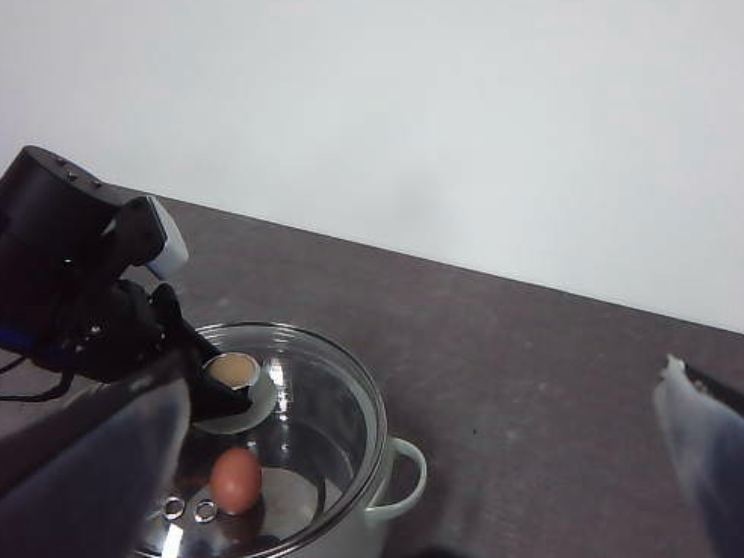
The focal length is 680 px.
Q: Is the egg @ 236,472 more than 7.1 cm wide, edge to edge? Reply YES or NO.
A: NO
